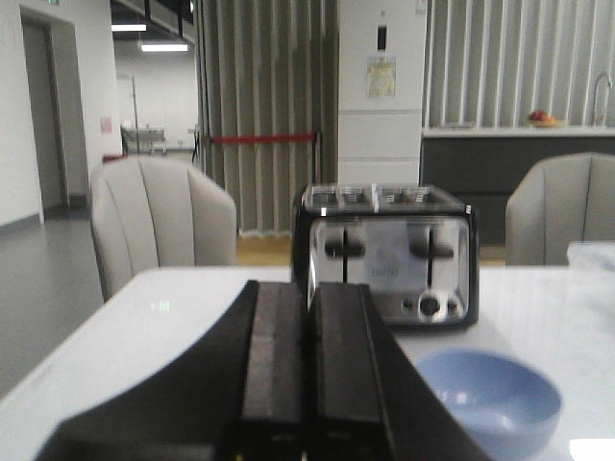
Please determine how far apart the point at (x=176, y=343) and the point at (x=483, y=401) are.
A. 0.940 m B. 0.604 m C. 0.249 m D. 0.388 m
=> D.
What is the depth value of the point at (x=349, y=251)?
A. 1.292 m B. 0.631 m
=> B.
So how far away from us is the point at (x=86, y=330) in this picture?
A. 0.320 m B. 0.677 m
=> B.
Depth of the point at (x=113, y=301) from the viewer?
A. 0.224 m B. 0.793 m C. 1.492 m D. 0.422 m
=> B.
